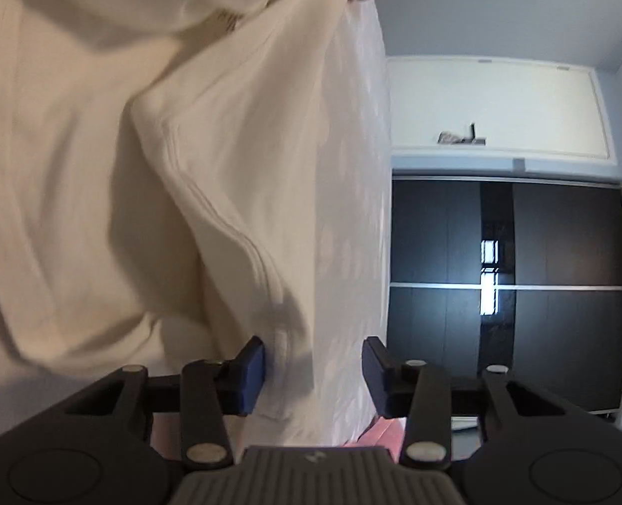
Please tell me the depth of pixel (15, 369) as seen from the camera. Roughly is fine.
0.1m
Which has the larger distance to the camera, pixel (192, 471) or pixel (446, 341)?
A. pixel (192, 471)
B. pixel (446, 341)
B. pixel (446, 341)
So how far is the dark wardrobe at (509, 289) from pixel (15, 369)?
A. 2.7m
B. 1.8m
A. 2.7m
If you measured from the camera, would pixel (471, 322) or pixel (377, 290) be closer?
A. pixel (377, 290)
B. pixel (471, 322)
A. pixel (377, 290)
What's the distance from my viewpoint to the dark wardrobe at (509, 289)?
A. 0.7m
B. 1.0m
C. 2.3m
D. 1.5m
C. 2.3m
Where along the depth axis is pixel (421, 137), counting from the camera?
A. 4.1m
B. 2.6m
B. 2.6m
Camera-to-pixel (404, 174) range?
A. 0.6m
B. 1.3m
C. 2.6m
C. 2.6m
